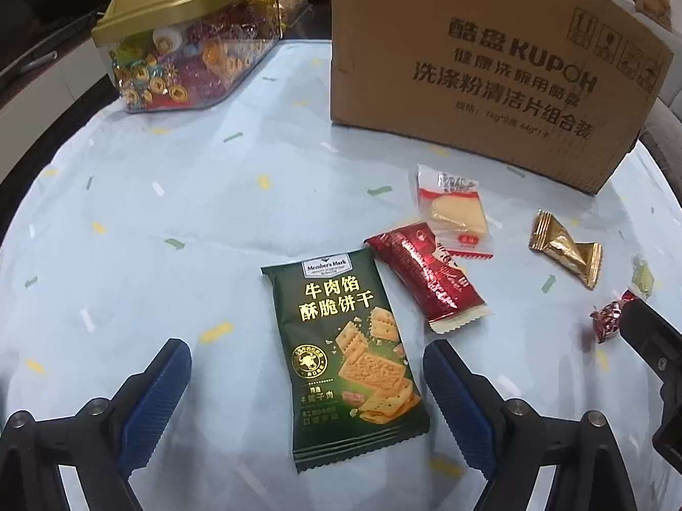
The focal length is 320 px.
the green cracker packet width estimate: 4.6 centimeters
nearer of the gold-lidded snack jar and the cardboard box: the cardboard box
the green cracker packet or the gold candy at (556,242) farther away: the gold candy
